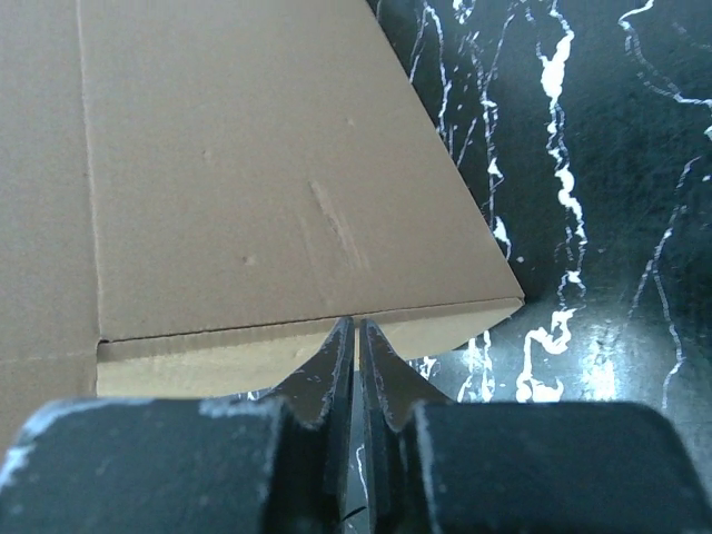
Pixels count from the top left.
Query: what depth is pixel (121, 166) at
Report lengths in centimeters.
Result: 14.8 cm
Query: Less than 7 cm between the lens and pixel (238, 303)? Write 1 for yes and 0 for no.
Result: 0
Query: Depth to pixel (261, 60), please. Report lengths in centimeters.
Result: 21.6 cm
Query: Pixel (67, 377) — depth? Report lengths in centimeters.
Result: 11.0 cm
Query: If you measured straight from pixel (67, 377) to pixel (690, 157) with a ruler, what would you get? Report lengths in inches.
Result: 8.6 in
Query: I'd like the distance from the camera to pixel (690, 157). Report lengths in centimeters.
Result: 16.2 cm
